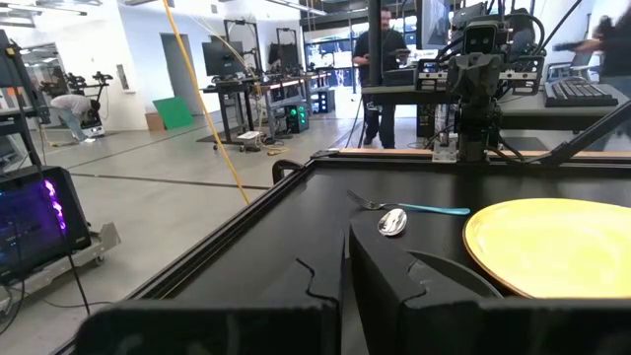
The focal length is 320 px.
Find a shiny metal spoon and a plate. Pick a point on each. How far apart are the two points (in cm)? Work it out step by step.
Shiny metal spoon: at (390, 226), depth: about 47.0 cm
Plate: at (548, 245), depth: about 39.0 cm
Difference across the image: about 17.8 cm
Depth difference = 47.0 - 39.0 = 8.0 cm
Total distance = sqrt(difference across the image^2 + depth difference^2) = sqrt(17.8^2 + 8.0^2) = 19.5 cm
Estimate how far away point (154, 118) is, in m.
5.78
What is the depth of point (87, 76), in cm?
547.7
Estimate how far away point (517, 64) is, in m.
0.48
